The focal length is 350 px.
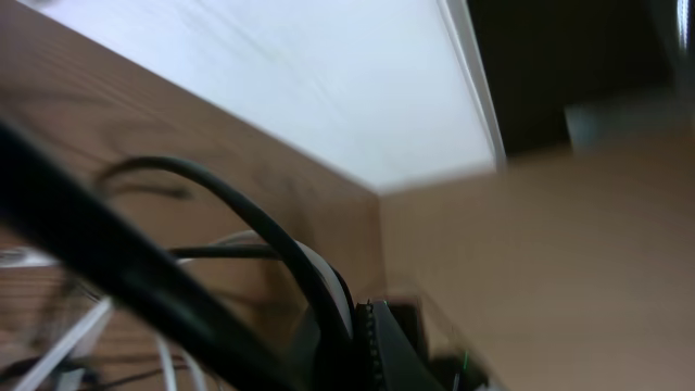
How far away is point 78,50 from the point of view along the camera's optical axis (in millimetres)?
376

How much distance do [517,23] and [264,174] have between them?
0.559m

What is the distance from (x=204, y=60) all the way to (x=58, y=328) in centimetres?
32.8

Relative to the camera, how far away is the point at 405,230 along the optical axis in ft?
3.390

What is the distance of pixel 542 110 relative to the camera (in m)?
0.895

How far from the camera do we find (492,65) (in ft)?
2.495

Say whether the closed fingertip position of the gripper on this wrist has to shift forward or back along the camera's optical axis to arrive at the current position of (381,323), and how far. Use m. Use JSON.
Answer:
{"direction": "back", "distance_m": 0.017}

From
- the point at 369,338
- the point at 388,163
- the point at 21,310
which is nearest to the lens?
the point at 369,338

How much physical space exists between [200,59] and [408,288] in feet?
2.578

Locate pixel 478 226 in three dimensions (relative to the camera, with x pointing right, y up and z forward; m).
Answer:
(0.344, -0.082, 0.946)

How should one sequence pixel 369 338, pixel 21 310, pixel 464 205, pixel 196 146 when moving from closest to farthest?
pixel 369 338 < pixel 21 310 < pixel 196 146 < pixel 464 205

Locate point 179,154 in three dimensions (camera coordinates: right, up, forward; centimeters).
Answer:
(-22.9, 5.5, 47.2)

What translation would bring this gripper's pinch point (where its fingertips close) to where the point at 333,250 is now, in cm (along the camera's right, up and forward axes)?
(-3.6, -8.9, 70.6)

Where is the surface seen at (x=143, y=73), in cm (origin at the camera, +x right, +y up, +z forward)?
(-26.2, 15.6, 44.4)

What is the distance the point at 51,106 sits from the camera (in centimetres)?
34.5

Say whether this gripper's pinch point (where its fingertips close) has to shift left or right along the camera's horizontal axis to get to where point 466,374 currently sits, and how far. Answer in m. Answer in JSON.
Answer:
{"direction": "right", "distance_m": 0.139}

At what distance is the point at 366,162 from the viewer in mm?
877

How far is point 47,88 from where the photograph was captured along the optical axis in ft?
1.127

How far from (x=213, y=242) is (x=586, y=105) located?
3.082ft

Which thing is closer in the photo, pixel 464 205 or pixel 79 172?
pixel 79 172

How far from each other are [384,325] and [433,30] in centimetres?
43.9

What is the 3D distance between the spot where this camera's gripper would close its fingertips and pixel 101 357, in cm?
36.9

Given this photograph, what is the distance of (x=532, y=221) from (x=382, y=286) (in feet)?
1.426

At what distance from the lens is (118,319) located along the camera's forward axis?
1.191 feet

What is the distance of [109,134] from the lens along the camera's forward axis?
39.0 centimetres

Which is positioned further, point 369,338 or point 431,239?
point 431,239

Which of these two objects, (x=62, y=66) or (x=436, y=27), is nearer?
(x=62, y=66)
